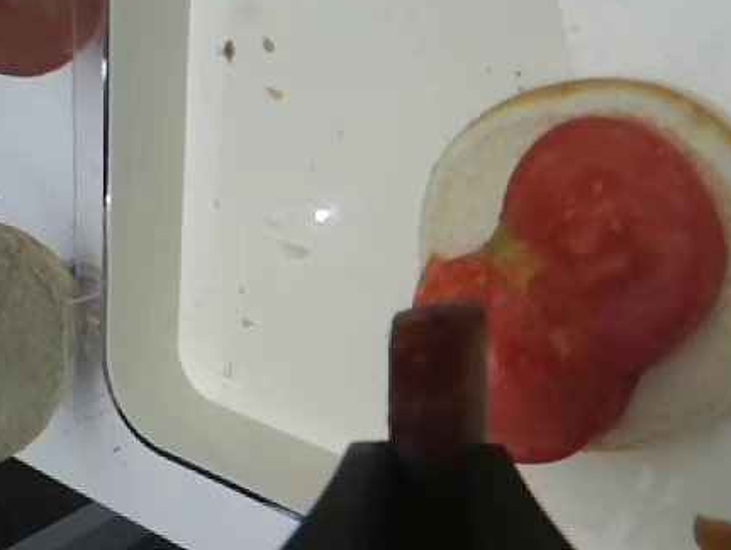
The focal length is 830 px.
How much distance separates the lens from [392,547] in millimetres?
108

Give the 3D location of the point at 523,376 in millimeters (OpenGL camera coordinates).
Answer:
(39, -25, -201)

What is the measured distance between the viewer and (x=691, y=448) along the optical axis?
207 mm

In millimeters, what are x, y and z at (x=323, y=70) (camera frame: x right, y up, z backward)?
(-12, 59, -243)

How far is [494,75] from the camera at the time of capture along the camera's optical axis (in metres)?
0.214

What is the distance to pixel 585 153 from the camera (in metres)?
0.184

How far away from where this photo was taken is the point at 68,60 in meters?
0.267

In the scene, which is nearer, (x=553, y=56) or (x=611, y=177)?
(x=611, y=177)

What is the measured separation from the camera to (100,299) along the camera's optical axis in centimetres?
28.1

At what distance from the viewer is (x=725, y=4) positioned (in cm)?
18.1

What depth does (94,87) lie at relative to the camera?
0.847ft

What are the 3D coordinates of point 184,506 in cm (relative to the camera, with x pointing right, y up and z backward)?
(-6.9, -8.8, -32.3)

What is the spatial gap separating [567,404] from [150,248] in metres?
0.152

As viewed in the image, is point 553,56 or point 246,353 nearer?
point 553,56

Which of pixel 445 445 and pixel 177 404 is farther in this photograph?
pixel 177 404

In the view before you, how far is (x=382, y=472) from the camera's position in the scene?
4.16 inches

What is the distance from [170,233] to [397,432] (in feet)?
0.621

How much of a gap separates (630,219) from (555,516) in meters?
0.097

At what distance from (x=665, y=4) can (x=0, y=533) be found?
1.256 ft

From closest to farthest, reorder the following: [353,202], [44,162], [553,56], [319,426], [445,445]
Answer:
[445,445] → [553,56] → [353,202] → [319,426] → [44,162]

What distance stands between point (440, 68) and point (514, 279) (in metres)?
0.063

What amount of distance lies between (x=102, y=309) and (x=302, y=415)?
7.4 centimetres

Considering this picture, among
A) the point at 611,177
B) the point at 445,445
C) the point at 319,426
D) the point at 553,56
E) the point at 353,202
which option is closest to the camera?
the point at 445,445
